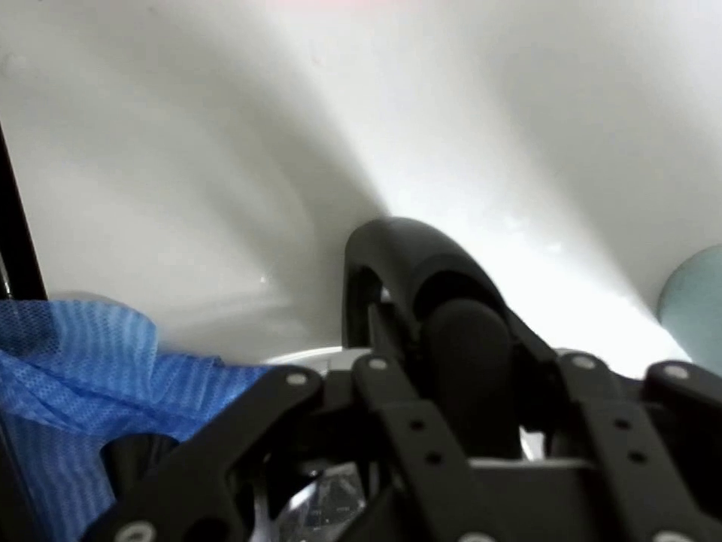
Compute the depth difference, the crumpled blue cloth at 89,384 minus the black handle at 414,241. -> 5.4 centimeters
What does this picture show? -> A close view past a black gripper shows a curved black handle-like object, a crumpled blue cloth and part of a pale green rounded object on a glossy white surface.
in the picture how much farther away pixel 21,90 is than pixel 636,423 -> 9.7 centimeters
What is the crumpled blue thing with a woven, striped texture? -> It is a piece of cloth.
